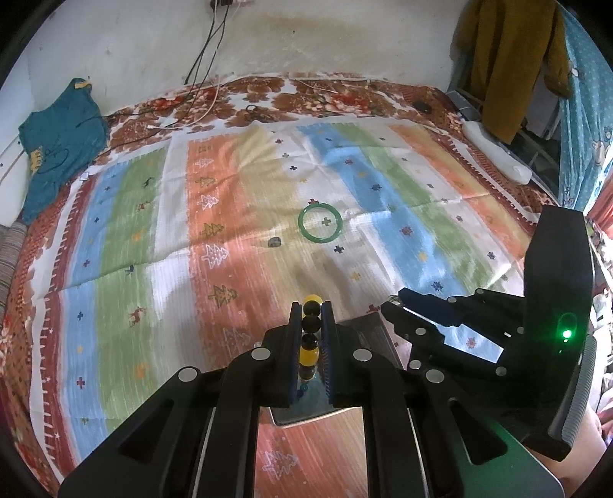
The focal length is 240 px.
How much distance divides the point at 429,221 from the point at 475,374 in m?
0.407

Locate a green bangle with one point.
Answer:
[321,223]

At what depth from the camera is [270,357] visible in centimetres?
7.7

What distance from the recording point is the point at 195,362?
0.240 m

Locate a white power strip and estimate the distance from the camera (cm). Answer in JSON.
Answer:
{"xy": [498, 156], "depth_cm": 68.7}

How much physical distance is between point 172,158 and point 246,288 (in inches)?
16.10

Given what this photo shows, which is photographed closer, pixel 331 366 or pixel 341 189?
pixel 331 366

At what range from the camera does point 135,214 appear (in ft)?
1.201

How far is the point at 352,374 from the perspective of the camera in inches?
2.85

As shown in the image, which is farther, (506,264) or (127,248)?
(506,264)

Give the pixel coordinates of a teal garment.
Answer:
(57, 142)

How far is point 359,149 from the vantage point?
576mm

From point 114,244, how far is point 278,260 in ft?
1.027

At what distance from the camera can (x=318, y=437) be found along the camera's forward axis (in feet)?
0.681

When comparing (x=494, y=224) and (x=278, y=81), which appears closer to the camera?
(x=494, y=224)

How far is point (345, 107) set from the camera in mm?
748

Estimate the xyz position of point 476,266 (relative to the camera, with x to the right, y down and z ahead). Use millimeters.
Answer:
(333, 27, 388)

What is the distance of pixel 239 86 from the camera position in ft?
2.309

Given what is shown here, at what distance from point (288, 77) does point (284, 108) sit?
23.9 centimetres

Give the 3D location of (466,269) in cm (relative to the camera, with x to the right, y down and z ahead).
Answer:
(29.9, 3.2, 38.0)

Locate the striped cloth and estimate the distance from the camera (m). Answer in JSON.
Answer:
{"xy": [191, 268], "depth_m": 0.321}
